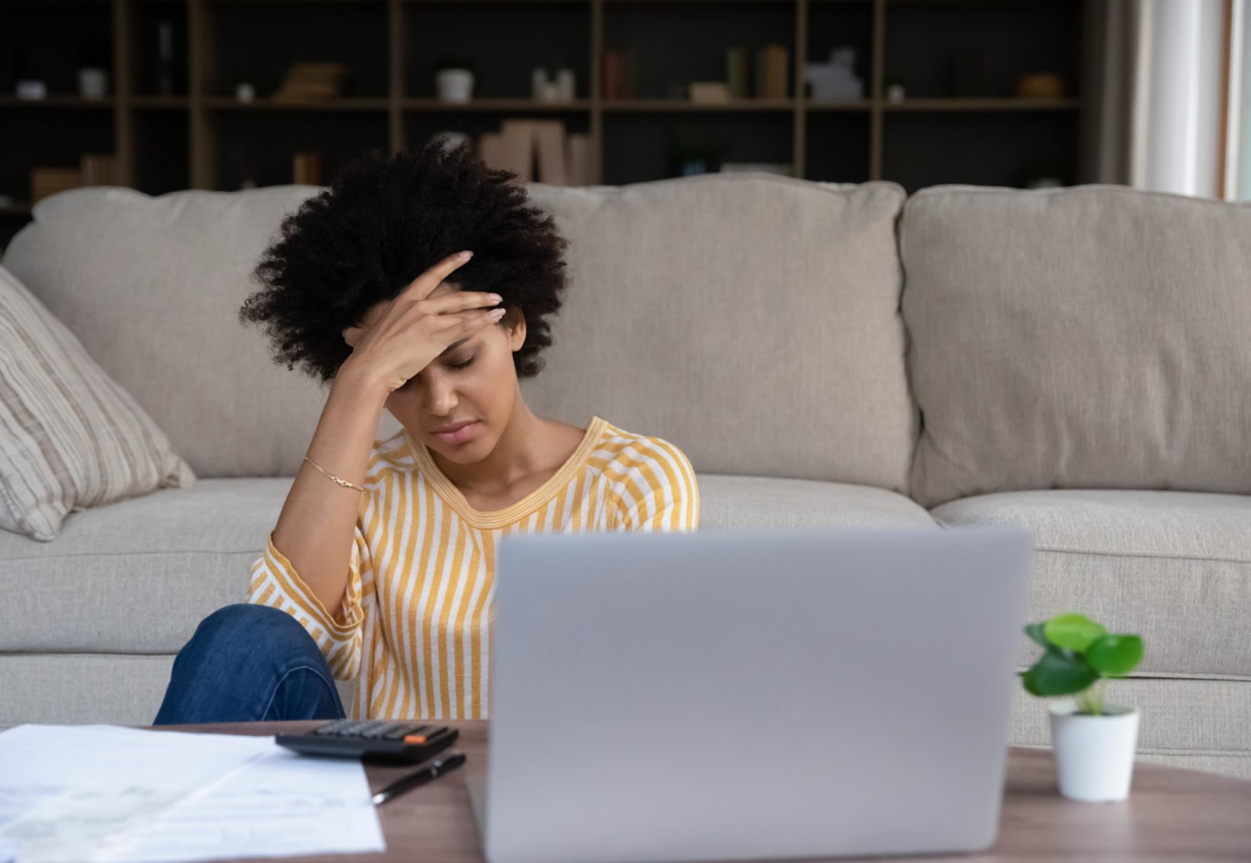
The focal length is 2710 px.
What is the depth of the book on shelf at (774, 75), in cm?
1030.6
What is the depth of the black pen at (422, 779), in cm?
266.4
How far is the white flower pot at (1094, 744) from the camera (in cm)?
261.8
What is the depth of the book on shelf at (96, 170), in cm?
1050.4
